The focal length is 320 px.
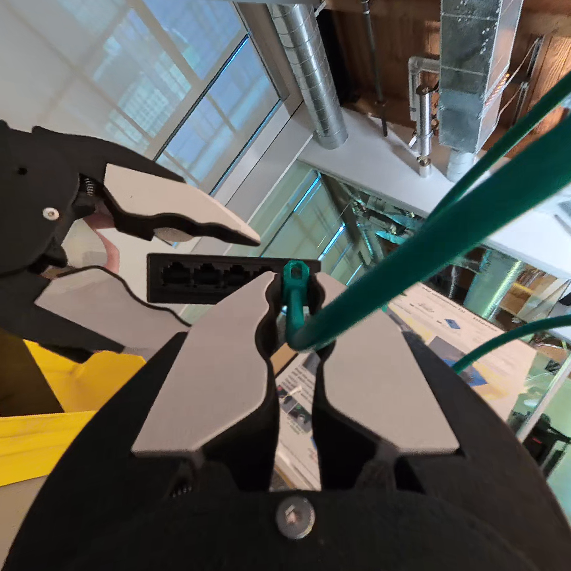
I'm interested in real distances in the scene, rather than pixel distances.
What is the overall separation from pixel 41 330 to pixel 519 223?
3.187 metres

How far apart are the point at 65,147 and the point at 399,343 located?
0.592 feet

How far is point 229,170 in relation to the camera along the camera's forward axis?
3.580 metres

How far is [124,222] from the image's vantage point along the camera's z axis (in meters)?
0.174

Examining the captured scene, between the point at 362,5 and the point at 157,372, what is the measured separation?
2.965 m

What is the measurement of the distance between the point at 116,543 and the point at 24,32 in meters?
3.003

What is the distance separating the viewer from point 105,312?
15.1 centimetres

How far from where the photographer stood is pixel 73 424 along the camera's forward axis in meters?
0.339

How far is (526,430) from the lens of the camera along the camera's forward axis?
3.093 m

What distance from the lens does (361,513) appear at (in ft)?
0.161

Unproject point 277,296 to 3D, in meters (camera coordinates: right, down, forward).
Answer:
(-0.002, 0.005, 0.124)

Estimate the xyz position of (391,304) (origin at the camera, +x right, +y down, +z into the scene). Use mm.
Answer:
(198, 37, 579)

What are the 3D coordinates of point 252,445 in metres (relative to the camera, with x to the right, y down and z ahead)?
(-0.007, 0.036, 0.070)

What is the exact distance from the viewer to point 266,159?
3.717m

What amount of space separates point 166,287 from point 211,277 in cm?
2.1

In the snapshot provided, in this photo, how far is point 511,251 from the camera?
2.530m

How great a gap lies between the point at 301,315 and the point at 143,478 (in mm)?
68

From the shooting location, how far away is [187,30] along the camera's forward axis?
267.7 centimetres
